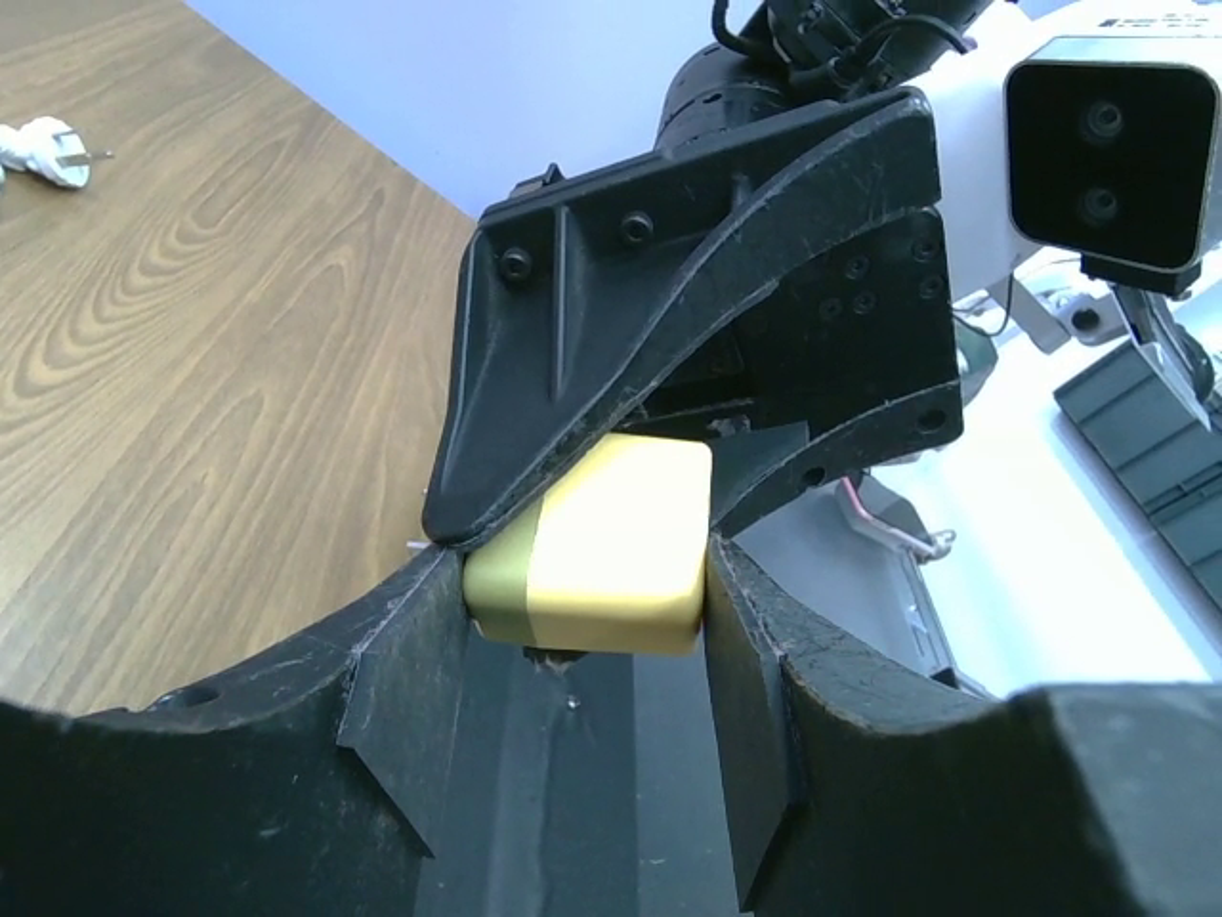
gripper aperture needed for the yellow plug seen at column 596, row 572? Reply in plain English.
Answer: A gripper closing on the yellow plug seen at column 596, row 572 needs an opening of about 0.038 metres.
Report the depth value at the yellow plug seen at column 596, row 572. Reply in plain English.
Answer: The yellow plug seen at column 596, row 572 appears at a camera distance of 0.135 metres.
